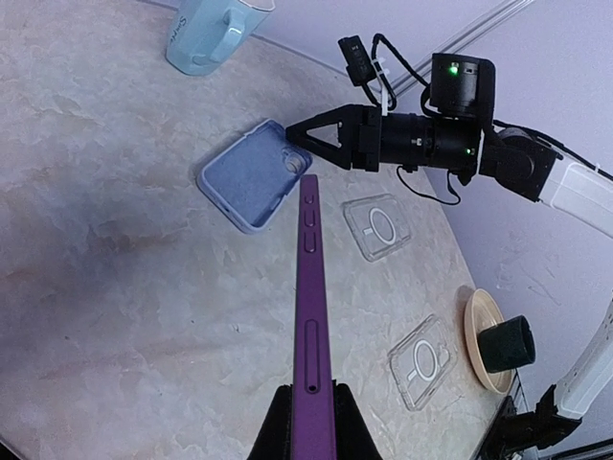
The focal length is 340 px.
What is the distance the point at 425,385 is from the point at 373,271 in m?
0.161

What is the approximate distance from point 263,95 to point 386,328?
0.321m

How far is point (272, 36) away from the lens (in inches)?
20.45

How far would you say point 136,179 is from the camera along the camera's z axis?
240mm

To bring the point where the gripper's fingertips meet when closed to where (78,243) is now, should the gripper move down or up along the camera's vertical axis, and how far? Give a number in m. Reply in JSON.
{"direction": "up", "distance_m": 0.042}

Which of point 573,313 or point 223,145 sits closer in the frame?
point 223,145

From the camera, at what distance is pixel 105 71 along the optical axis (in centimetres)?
25.5

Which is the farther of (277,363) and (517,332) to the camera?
(517,332)

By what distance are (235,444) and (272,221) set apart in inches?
7.87

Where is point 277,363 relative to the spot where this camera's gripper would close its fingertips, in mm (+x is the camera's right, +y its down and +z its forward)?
(-25, 55, 161)

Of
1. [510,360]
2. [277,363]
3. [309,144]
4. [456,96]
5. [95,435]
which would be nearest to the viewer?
[95,435]

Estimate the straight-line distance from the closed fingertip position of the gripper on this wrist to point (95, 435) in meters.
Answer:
0.151

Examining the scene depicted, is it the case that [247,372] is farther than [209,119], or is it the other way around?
[209,119]

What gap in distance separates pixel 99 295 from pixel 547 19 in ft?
2.978

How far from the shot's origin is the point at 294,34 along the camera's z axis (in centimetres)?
52.8

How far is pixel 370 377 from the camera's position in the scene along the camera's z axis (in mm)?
318

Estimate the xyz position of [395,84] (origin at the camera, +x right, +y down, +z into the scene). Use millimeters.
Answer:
(220, -367, 780)

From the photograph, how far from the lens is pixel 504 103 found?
2.053 ft

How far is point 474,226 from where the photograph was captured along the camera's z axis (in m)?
0.699

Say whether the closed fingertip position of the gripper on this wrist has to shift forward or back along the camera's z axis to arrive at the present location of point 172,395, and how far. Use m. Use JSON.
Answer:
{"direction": "forward", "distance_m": 0.096}

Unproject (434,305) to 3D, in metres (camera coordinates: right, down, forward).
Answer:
(0.188, 0.110, 0.470)

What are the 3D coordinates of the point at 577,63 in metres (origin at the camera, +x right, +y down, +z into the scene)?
(0.570, -0.353, 0.493)

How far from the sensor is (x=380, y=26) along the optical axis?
1.861 feet

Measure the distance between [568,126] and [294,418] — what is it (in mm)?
756

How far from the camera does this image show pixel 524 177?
287mm

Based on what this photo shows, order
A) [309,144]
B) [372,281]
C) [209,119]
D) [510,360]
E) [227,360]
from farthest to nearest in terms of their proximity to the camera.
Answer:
1. [510,360]
2. [372,281]
3. [309,144]
4. [209,119]
5. [227,360]

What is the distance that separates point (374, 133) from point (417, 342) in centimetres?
25.9
